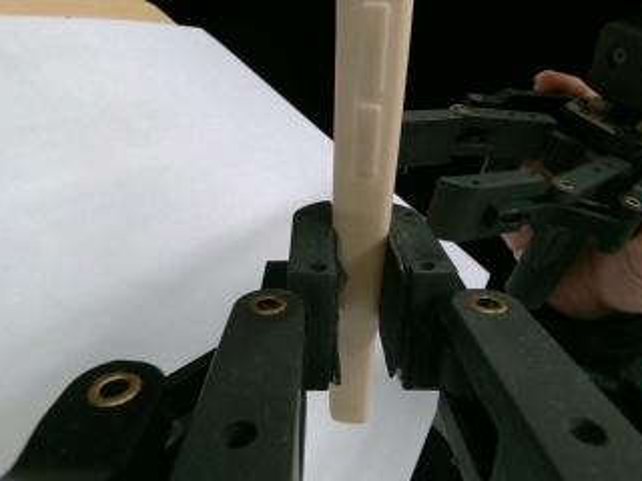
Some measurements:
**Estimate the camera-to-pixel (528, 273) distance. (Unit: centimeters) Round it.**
23cm

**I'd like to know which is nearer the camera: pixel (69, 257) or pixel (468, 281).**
pixel (69, 257)

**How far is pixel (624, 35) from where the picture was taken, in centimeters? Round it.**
17cm

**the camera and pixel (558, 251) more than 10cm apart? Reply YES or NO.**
YES

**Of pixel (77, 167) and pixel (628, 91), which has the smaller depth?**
pixel (628, 91)

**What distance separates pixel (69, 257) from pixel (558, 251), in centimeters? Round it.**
27cm

